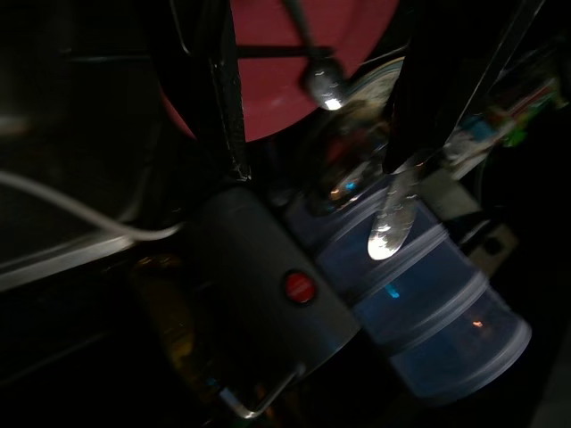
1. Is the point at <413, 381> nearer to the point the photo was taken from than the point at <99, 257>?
no
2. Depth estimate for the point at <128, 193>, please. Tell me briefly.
Depth: 414 mm.
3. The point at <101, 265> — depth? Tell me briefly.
Roughly 453 mm.
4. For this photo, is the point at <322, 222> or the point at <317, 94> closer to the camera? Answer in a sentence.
The point at <317, 94> is in front.
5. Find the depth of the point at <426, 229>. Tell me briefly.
591 mm.
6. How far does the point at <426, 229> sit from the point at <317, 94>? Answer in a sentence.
The distance is about 347 mm.
